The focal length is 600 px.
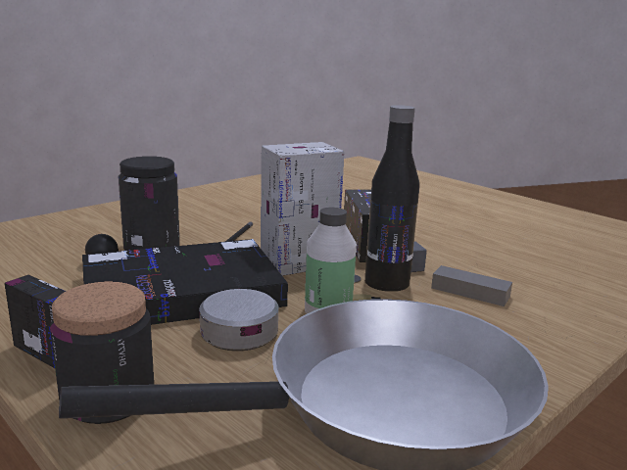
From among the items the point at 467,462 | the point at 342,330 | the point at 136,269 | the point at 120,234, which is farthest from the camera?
the point at 120,234

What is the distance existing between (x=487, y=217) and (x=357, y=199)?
0.306 metres

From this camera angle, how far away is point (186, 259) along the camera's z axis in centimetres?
76.8

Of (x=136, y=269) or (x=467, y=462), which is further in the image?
(x=136, y=269)

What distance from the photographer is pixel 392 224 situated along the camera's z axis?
0.744 metres

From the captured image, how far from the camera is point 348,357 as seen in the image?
0.613 meters

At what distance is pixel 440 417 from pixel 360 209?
0.392 metres

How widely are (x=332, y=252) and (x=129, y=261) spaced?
26.8 centimetres

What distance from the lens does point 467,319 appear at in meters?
0.621

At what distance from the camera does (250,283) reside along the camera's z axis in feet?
2.324

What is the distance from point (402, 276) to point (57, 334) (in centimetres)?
43.2

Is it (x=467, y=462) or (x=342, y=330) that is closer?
(x=467, y=462)

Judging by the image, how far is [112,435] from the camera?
49.4 cm

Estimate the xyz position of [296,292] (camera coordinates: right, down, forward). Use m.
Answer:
(-0.022, 0.073, 0.762)

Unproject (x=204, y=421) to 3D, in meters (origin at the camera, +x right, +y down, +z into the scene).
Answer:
(-0.093, 0.160, 0.515)

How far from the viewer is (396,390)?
562 mm

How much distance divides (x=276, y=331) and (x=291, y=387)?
0.408ft

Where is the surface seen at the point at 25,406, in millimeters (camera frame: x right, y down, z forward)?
(-251, 150, 524)

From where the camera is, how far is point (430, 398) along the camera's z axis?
1.814ft

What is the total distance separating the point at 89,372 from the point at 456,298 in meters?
0.459

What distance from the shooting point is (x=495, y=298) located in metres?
0.749

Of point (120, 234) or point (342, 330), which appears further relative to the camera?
point (120, 234)

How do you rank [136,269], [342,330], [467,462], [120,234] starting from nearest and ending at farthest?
1. [467,462]
2. [342,330]
3. [136,269]
4. [120,234]
